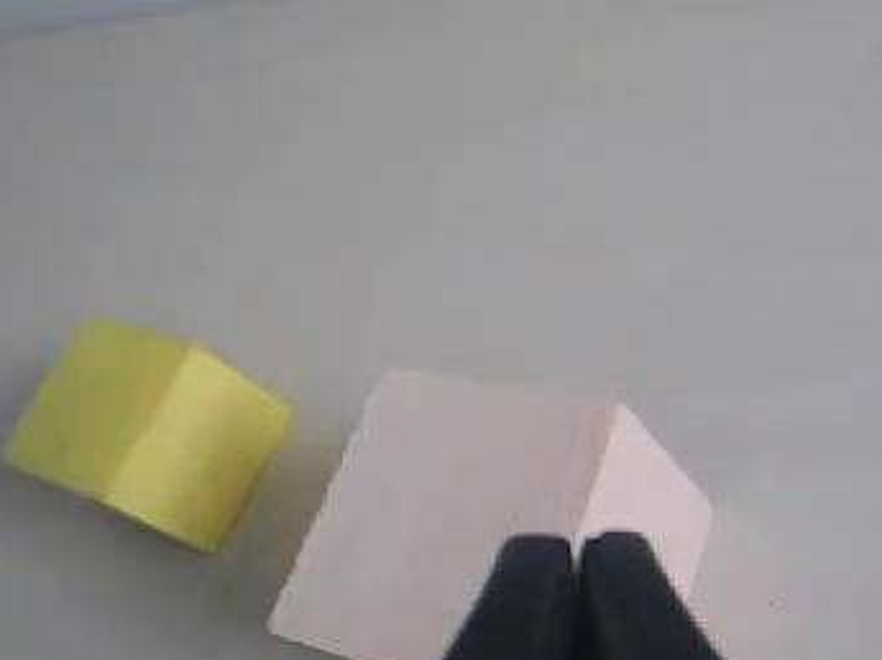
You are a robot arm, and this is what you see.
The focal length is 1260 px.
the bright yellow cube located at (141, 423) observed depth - 0.43 m
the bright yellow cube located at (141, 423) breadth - 0.08 m
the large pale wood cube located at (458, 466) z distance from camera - 0.34 m
